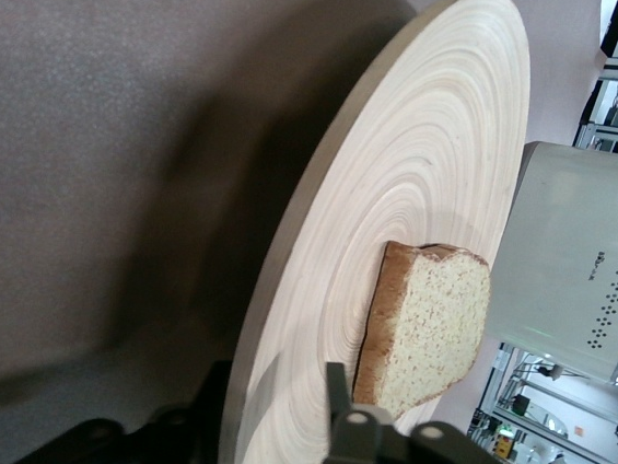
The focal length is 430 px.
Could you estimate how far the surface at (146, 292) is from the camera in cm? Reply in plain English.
It's 12.9 cm away.
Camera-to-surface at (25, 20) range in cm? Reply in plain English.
Approximately 8.5 cm.
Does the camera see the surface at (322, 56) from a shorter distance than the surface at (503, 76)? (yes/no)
yes
